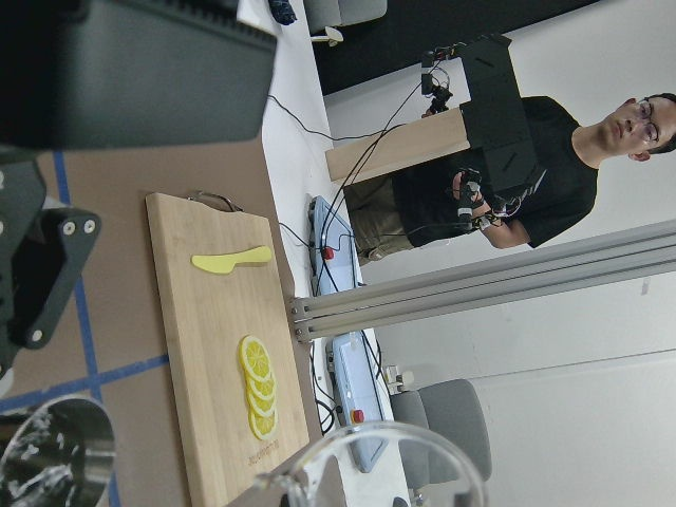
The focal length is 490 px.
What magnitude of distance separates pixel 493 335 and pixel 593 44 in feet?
4.857

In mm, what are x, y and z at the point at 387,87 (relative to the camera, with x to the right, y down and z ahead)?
(260, -896, 2655)

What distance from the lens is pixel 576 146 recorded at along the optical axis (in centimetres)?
160.7

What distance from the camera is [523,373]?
2453mm

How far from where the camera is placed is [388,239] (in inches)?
68.56

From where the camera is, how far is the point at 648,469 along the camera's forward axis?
2.260 meters

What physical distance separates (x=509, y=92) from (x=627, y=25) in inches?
59.11

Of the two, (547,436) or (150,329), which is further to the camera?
(547,436)

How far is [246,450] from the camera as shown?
1.798 feet

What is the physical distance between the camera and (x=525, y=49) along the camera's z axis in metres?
2.412

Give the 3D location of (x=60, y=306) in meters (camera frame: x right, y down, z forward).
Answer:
(-0.113, 0.022, 0.198)

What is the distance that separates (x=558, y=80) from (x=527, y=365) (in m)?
1.409

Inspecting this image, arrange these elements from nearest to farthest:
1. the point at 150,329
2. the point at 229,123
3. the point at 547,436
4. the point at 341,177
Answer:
the point at 229,123 < the point at 150,329 < the point at 341,177 < the point at 547,436

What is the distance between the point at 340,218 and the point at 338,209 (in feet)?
0.268

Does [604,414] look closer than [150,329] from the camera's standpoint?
No

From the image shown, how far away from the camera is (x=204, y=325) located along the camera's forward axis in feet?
1.741

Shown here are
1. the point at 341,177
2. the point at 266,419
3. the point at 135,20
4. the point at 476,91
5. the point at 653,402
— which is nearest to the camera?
the point at 135,20

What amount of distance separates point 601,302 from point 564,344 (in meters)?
0.266

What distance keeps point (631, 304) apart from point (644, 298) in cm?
6.4

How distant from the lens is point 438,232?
1.701 m

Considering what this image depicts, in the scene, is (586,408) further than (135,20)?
Yes

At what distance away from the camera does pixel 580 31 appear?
2322 mm

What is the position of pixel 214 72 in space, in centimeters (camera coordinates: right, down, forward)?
(-2.8, -4.0, 10.9)
